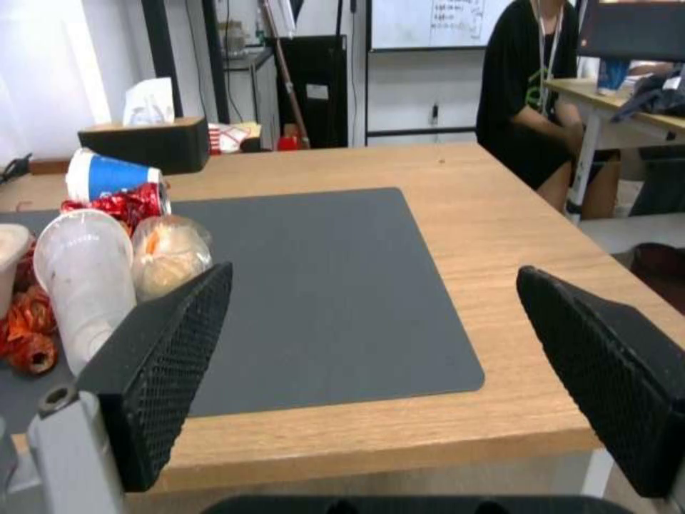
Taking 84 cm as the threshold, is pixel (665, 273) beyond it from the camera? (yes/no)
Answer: Yes.
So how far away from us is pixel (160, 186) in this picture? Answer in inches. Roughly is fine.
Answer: I'd say 22 in.
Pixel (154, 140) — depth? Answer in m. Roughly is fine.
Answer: Approximately 0.72 m.
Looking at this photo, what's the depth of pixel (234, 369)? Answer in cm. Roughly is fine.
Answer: Maybe 33 cm.
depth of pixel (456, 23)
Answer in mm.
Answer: Approximately 2503 mm.
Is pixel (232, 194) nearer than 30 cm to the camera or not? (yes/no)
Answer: No.
